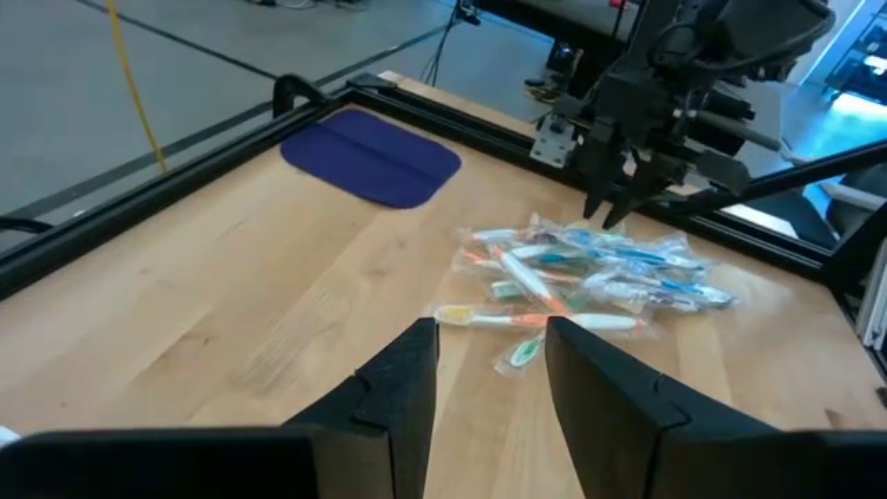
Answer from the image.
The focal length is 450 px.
Looking down the gripper's axis, the fingertips are behind the toothbrush at <453, 313> by 251mm.
Centering the tool tip on the toothbrush at <453, 313> calls for a sideways translation of 5mm to the left.
